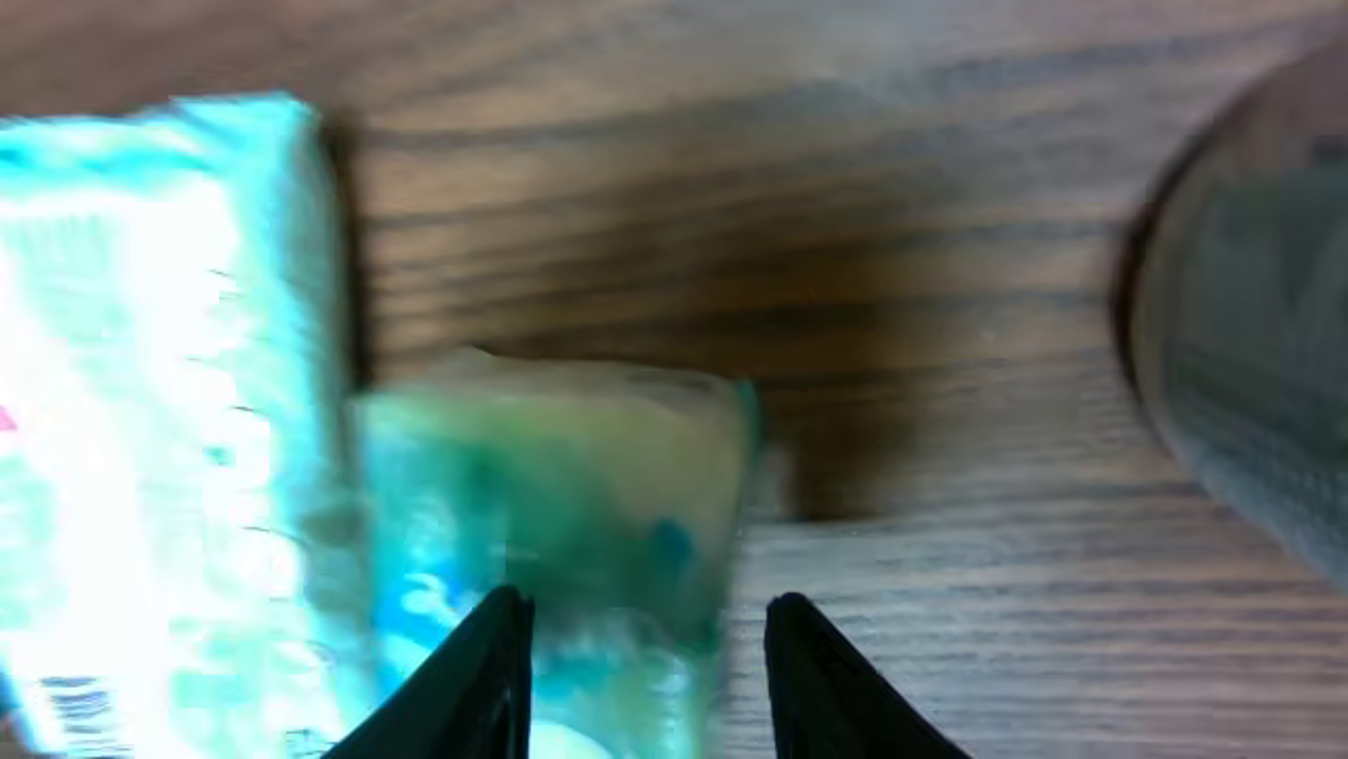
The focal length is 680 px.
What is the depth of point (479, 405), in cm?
9.5
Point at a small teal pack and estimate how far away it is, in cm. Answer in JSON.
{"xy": [559, 530], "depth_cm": 9.2}
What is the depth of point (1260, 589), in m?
0.10
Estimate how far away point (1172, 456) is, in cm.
10.0
